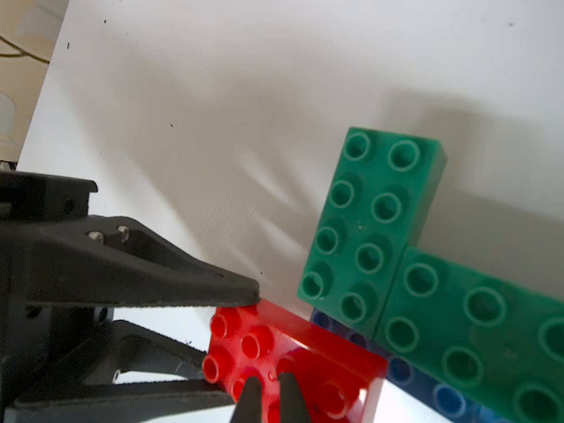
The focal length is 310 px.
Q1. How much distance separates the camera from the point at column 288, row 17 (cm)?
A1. Estimated at 17.8 centimeters.

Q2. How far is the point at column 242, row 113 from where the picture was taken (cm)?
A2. Looks like 18.7 centimeters.

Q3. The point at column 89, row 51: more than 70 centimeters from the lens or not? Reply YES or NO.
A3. NO

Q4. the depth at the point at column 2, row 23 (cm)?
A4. Its depth is about 41.5 centimeters.

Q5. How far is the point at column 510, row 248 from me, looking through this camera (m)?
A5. 0.112 meters.

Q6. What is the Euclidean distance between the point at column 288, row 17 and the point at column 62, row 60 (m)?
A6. approx 0.354 meters

